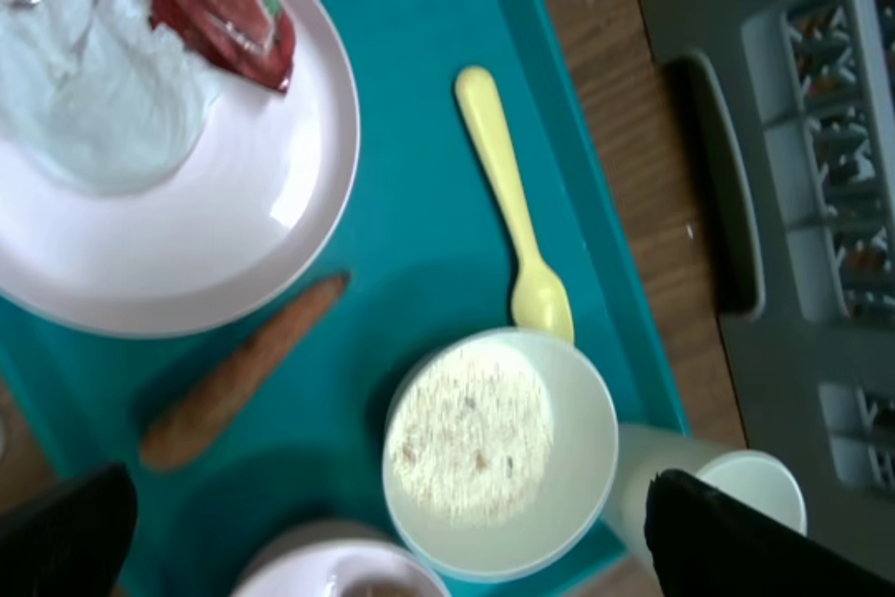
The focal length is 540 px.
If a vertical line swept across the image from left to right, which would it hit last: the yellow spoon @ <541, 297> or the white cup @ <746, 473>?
the white cup

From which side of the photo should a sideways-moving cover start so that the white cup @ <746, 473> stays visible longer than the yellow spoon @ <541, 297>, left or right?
left

